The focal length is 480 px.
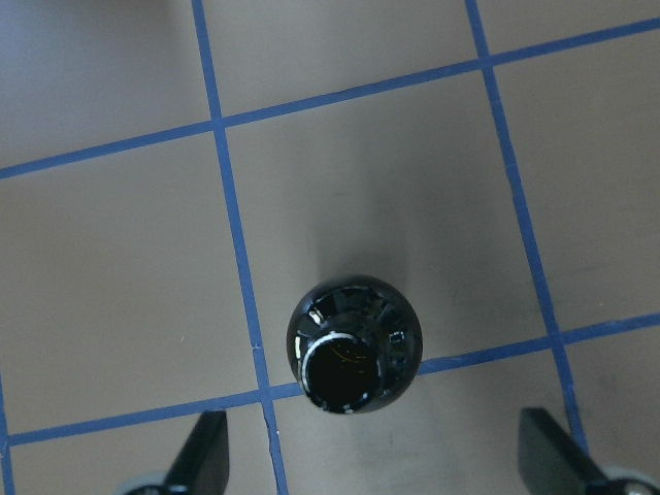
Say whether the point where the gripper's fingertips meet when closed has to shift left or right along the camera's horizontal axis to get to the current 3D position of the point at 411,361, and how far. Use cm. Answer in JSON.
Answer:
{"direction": "right", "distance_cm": 2.8}

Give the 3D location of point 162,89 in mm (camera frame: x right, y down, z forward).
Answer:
(-155, -142, 431)

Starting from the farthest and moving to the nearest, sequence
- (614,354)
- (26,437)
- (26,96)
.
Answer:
(26,96) → (26,437) → (614,354)

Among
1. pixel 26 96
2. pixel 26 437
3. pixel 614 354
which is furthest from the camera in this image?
pixel 26 96

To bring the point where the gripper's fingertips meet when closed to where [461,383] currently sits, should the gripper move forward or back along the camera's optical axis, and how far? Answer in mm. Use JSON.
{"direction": "forward", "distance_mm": 227}

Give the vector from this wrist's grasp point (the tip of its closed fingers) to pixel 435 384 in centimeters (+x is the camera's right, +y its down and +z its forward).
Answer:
(7.1, 5.4, 22.9)

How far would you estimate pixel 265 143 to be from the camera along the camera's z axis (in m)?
0.419

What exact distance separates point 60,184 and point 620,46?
50.3 cm

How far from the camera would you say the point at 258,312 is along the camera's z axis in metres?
0.406

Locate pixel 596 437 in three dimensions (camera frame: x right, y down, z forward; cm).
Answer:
(20.7, 15.1, 37.5)

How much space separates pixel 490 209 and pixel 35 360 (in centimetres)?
41.5

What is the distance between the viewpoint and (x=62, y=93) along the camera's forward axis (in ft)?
1.436

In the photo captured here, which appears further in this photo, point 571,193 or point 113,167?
point 113,167

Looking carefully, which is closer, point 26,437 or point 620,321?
point 620,321

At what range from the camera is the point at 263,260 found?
41.0cm

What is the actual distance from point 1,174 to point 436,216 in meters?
0.395

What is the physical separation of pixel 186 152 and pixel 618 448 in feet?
1.420

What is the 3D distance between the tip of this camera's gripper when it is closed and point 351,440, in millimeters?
251

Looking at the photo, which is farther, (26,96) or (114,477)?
(26,96)

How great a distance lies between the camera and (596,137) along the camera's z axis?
397mm

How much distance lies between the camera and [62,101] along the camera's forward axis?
0.437 metres

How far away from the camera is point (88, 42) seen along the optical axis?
0.440 metres

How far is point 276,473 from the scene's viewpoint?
0.393 m

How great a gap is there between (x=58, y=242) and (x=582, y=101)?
18.55 inches

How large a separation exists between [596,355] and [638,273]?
7.4cm

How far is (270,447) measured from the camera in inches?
15.56

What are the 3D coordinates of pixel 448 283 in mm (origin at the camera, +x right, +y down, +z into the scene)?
(94, 30, 396)
